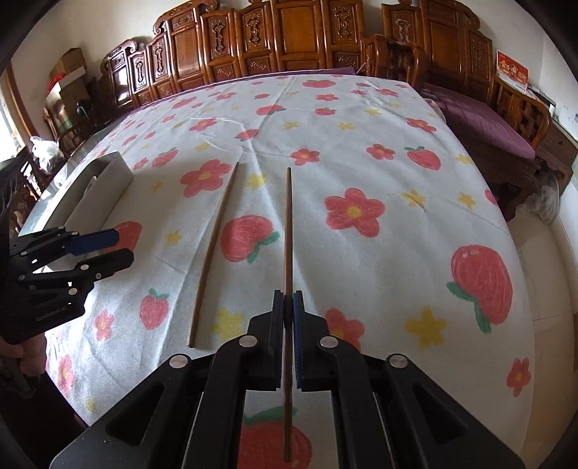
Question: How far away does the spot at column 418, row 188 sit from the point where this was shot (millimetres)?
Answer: about 200 millimetres

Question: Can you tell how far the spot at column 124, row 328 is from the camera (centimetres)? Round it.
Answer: about 15 centimetres

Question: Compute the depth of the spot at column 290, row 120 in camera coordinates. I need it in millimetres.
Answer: about 309 millimetres

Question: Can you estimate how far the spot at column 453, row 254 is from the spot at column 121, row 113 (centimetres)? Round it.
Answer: about 217 centimetres

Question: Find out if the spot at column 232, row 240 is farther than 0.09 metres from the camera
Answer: yes

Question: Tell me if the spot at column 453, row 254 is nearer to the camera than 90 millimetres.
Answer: no

